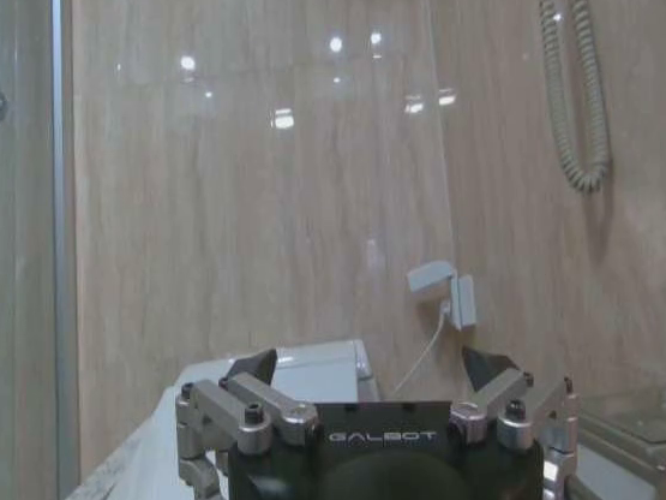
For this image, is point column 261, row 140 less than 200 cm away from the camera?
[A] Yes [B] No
[A]
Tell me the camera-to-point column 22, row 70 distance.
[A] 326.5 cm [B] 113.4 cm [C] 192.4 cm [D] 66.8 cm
[B]
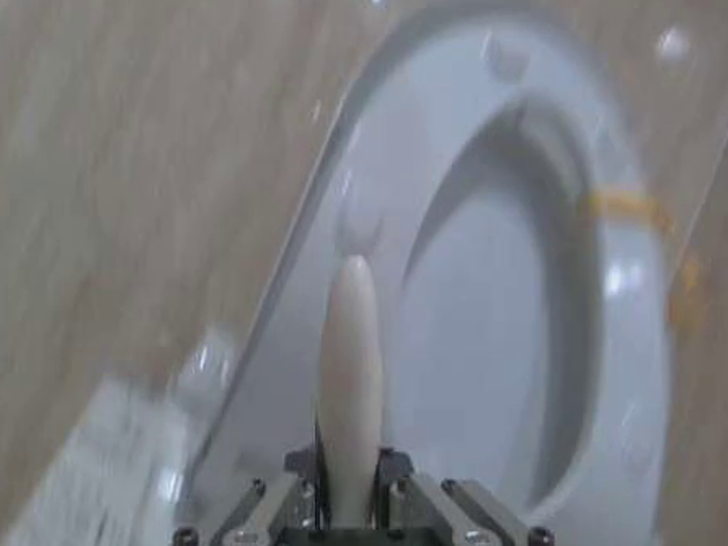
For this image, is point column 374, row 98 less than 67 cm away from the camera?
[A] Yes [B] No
[A]
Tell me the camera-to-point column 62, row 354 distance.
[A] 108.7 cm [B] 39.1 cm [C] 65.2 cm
[C]
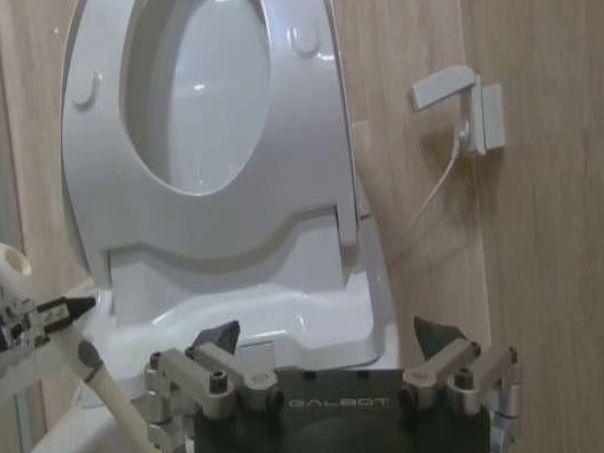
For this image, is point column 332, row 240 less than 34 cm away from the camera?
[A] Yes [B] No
[B]
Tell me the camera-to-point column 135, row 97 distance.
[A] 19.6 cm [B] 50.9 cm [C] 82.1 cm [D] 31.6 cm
[B]
